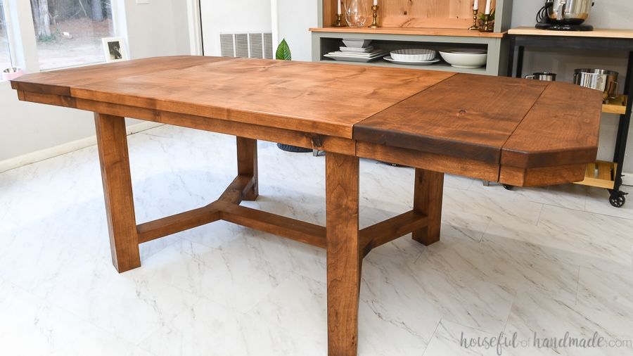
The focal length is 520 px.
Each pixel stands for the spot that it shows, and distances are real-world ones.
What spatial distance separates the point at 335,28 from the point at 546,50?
137 cm

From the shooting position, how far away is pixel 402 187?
3.19 m

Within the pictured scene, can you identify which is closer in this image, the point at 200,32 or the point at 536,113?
the point at 536,113

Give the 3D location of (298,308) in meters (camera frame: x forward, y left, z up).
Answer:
(1.97, 0.07, -0.49)

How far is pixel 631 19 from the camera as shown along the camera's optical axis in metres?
3.03

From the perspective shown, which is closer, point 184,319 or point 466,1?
point 184,319

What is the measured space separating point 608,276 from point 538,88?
89 centimetres

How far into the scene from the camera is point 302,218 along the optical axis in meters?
2.75

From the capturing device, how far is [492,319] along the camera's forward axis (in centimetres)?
188

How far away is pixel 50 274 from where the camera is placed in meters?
2.24

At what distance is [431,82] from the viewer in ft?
6.50

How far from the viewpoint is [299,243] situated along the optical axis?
250 centimetres

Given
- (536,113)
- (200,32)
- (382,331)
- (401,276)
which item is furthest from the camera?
(200,32)

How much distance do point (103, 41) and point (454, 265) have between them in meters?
3.29

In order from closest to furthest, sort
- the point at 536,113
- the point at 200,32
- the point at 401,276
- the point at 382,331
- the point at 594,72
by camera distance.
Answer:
the point at 536,113 → the point at 382,331 → the point at 401,276 → the point at 594,72 → the point at 200,32

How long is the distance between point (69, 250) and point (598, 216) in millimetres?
2676

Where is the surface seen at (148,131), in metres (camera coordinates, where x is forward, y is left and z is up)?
(4.52, 1.46, 0.40)

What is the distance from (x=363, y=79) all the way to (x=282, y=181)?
1386mm

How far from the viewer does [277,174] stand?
11.3 ft

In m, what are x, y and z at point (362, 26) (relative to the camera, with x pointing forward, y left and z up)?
(3.70, -0.33, 1.08)

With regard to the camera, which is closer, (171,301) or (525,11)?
(171,301)

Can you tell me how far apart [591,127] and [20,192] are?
123 inches

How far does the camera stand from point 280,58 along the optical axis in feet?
12.6
